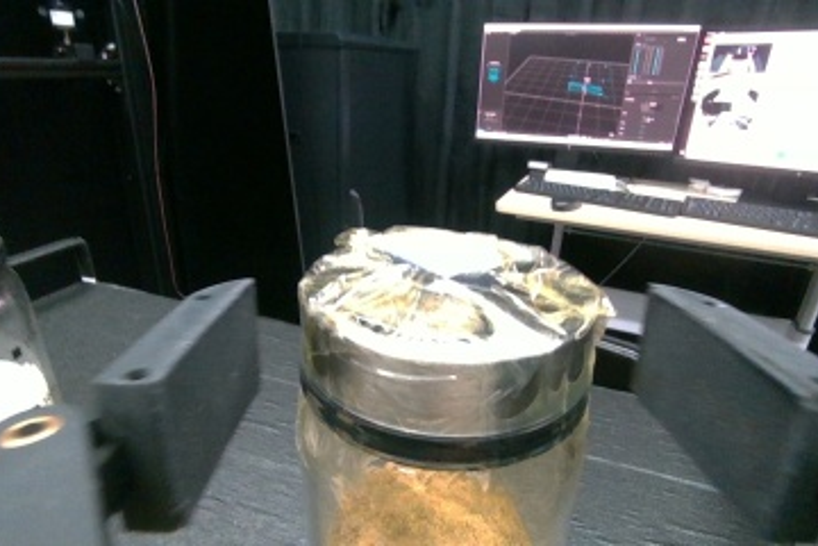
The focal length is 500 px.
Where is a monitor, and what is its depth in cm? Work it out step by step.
Pixel: (585, 85)
Endpoints: (481, 84), (688, 89)
Size in the image = √((688 − 481)² + (89 − 84)²) = 207 px
Actual size ≈ 65.6 cm
Depth = focal length × actual size / size in the image = 500 × 65.6 / 207 = 158.5 cm
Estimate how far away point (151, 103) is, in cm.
129.0
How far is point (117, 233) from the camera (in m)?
1.36
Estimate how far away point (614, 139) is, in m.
1.67
